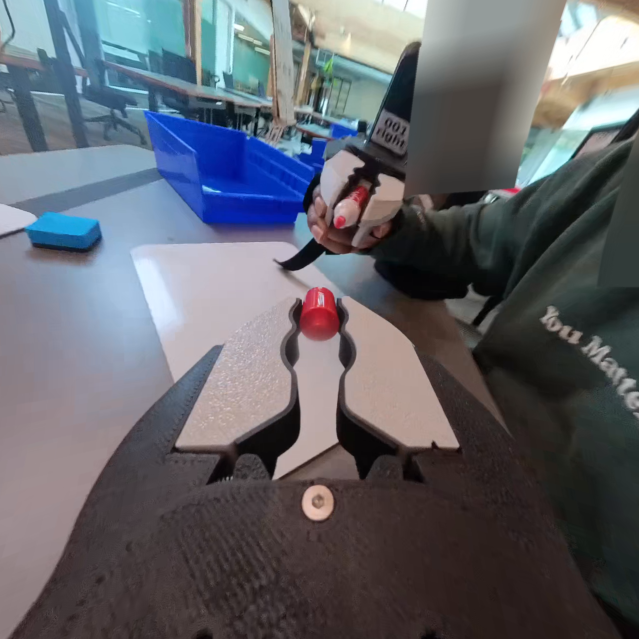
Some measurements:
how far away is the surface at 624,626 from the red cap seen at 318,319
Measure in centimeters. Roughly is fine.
approx. 25 centimeters
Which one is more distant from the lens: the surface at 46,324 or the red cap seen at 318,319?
the surface at 46,324
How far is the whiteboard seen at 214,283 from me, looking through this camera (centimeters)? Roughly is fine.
approx. 32 centimeters
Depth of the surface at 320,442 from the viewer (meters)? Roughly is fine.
approx. 0.20 meters
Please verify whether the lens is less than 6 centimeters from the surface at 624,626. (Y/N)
N
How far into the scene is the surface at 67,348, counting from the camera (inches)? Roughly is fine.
approx. 8 inches
